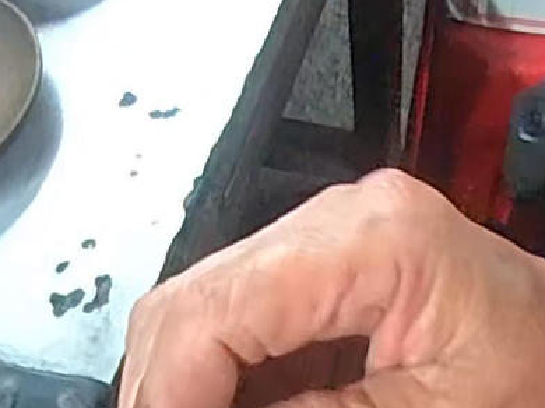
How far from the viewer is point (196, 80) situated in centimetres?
31.2

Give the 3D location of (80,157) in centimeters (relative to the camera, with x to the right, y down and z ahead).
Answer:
(-6.6, -1.7, 29.7)

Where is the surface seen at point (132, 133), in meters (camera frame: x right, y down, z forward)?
(-0.049, -0.025, 0.300)

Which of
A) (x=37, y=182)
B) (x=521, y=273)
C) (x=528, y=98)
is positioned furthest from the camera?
(x=37, y=182)

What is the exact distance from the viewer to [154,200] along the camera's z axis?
0.926 feet

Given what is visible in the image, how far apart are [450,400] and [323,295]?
0.03 m

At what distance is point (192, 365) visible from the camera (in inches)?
5.99

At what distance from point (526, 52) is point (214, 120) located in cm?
27.3

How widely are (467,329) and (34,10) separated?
0.25m

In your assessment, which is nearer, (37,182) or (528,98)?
(528,98)

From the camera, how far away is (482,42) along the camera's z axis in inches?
19.70

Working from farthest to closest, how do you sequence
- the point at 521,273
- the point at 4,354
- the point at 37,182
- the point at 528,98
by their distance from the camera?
the point at 37,182 > the point at 4,354 > the point at 528,98 > the point at 521,273

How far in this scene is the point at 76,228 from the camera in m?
0.28

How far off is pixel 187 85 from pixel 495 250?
16.9 cm

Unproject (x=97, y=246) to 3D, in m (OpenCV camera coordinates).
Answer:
(-0.055, 0.013, 0.274)

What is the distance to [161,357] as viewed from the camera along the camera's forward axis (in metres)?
0.15

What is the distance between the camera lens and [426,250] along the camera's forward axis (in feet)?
0.52

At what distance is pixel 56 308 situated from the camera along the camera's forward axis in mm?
262

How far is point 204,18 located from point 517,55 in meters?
0.24

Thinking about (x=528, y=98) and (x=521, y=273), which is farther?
(x=528, y=98)

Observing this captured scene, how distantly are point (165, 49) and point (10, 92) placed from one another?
0.192 ft

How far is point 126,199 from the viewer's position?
0.28 meters
